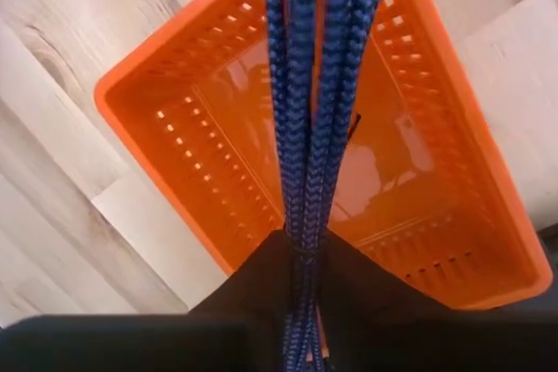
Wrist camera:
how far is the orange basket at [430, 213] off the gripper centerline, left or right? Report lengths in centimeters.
right: 7.8 centimeters
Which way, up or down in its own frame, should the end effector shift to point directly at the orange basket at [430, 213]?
down
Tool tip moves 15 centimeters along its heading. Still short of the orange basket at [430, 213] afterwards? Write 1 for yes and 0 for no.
0
